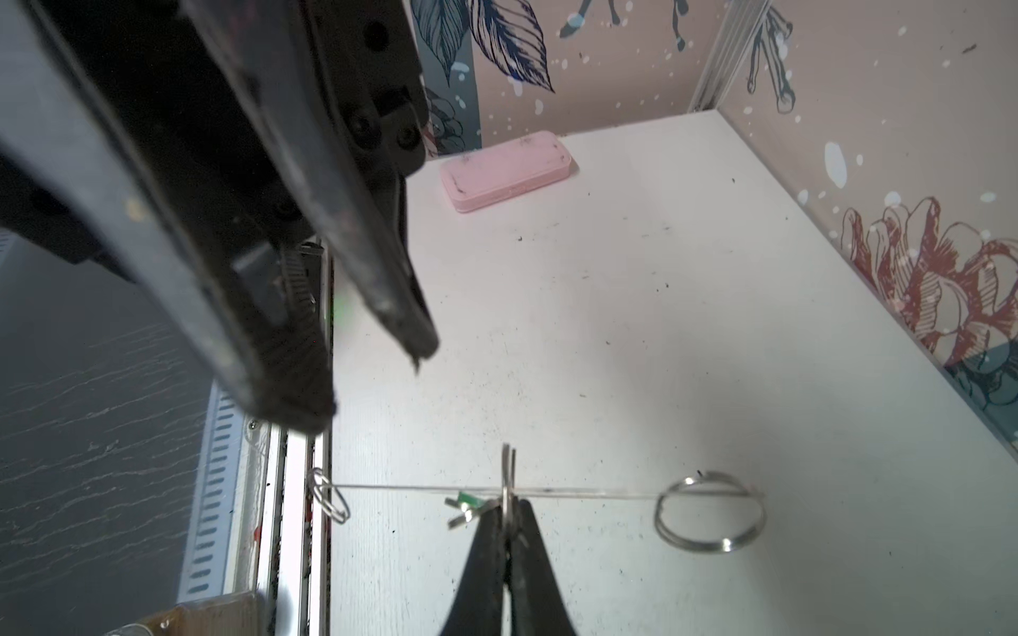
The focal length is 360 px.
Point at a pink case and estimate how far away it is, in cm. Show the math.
Pixel: (510, 168)
Edge pixels: (446, 189), (566, 149)
Size in pixels = √((566 - 446)² + (189 - 149)²) = 126 px
True size ≈ 20.5 cm
Distance = focal length × true size / size in pixels = 360 × 20.5 / 126 = 58.6 cm
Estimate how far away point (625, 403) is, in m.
0.411
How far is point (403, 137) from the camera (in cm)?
11.0
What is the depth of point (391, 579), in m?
0.336
